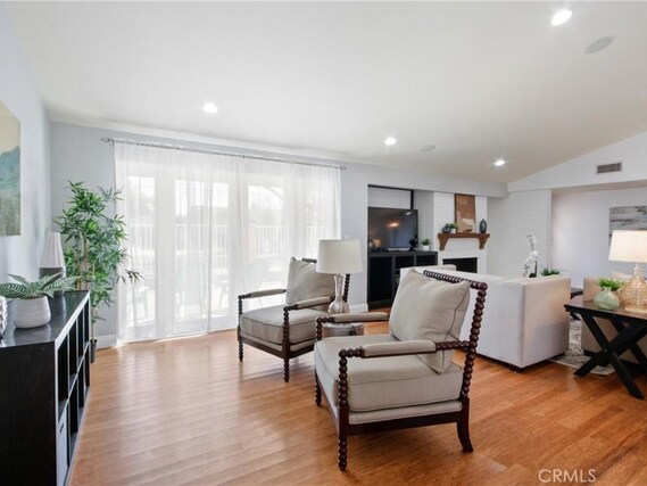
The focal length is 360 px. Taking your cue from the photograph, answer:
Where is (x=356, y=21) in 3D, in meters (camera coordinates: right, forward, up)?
(0.24, 2.61, 1.63)

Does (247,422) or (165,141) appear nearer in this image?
(247,422)

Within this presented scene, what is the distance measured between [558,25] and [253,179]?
3.45 meters

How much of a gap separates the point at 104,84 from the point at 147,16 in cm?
100

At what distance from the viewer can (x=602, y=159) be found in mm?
6019

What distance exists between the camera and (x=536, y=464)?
1.88 metres

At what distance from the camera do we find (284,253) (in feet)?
15.9

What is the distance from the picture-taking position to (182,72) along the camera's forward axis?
303cm

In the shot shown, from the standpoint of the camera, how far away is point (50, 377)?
4.64ft

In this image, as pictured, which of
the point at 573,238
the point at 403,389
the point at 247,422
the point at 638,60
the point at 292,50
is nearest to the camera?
the point at 403,389

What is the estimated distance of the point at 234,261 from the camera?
4.44 m

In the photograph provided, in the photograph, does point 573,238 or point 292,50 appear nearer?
point 292,50

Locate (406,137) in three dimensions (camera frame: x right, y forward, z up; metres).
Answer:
(1.13, 4.81, 1.43)

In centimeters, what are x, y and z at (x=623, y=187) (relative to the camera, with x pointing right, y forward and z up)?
(553, 651, 103)

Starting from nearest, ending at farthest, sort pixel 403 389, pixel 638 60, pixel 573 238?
1. pixel 403 389
2. pixel 638 60
3. pixel 573 238

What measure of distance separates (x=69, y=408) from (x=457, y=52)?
12.5 ft

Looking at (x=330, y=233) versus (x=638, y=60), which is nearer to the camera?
(x=638, y=60)

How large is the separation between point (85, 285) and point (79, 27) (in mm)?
2122

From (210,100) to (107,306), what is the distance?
2.42 metres

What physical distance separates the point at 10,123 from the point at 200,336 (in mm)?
2827

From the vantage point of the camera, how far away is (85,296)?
243 cm

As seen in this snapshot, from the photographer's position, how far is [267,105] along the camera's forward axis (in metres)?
3.69

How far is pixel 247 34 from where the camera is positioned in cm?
265
